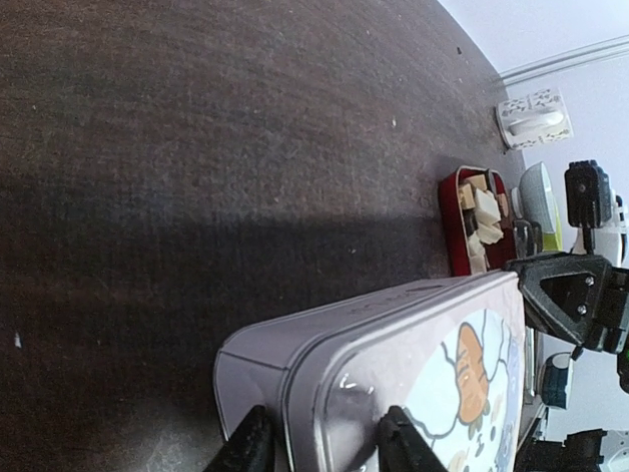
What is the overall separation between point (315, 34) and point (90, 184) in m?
0.165

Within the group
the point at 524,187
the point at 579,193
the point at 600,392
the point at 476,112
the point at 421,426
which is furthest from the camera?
the point at 600,392

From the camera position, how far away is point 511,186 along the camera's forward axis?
467 millimetres

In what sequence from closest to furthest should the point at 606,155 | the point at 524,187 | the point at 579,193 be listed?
1. the point at 579,193
2. the point at 524,187
3. the point at 606,155

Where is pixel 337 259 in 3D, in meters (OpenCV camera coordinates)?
(0.012, 0.012, 0.175)

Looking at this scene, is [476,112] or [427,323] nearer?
[427,323]

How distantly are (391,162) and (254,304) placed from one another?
14.0 cm

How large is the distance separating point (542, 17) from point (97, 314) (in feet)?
2.453

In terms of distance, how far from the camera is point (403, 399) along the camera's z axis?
0.098 metres

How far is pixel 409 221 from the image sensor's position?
229 millimetres

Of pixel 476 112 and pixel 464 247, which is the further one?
pixel 476 112

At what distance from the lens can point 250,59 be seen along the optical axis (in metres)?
0.154

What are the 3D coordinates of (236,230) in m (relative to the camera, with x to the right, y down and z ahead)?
(-0.032, -0.002, 0.137)

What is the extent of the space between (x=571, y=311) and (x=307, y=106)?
223 mm

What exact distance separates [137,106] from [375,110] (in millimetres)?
160

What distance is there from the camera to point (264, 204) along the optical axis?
149 millimetres

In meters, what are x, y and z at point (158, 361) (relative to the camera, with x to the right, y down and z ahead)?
(-0.056, 0.044, 0.106)

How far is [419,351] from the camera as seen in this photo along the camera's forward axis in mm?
107

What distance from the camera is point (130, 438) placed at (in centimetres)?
9.2

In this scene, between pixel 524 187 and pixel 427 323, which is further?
pixel 524 187

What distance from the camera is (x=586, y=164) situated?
0.658 feet

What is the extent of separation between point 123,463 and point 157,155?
115mm

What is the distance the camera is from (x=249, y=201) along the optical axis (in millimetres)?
143
